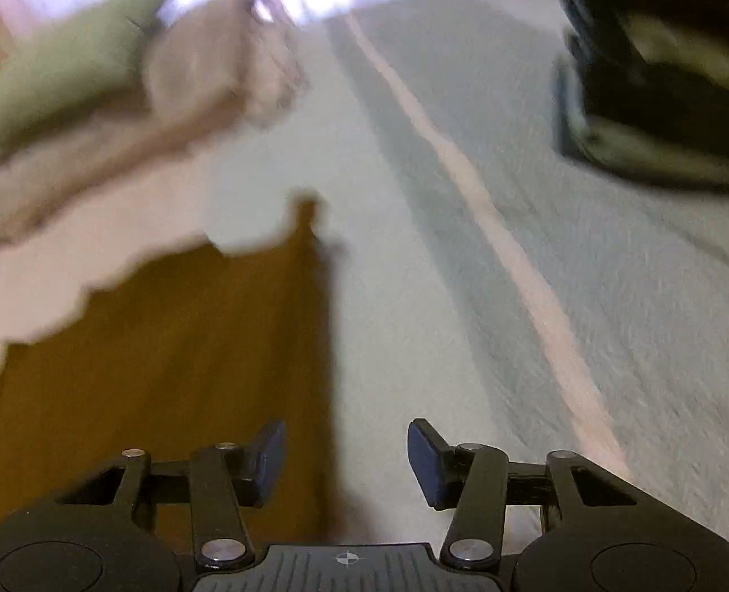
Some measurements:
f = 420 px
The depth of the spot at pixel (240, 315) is 12 in.
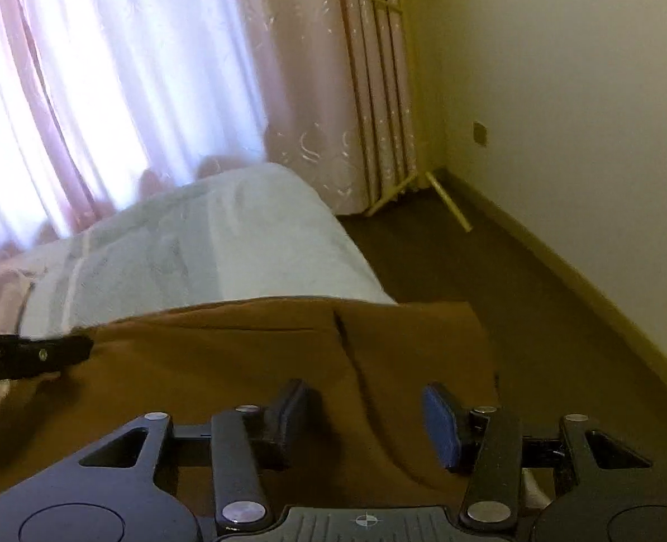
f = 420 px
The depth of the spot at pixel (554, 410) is 38 in.
